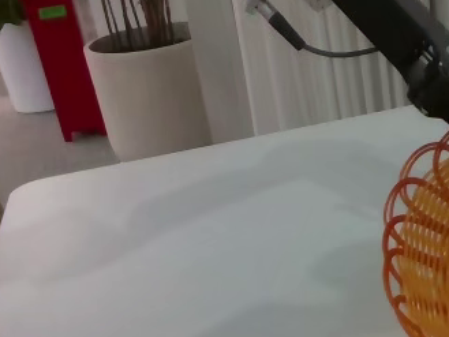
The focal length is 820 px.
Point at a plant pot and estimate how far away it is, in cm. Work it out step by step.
Position in the image: (148, 90)
Edge pixels: (99, 102), (198, 82)
Span in the image = √((198 − 99)² + (102 − 82)²) = 101 px
True span ≈ 22.7 cm
Depth = focal length × true span / span in the image = 820 × 22.7 / 101 = 184.3 cm
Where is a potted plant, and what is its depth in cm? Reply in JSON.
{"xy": [141, 64], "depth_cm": 181.5}
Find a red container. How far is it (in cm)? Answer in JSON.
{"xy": [48, 2], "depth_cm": 273.1}
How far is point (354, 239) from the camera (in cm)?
55.8
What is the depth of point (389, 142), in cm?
71.2
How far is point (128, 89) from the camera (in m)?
1.842
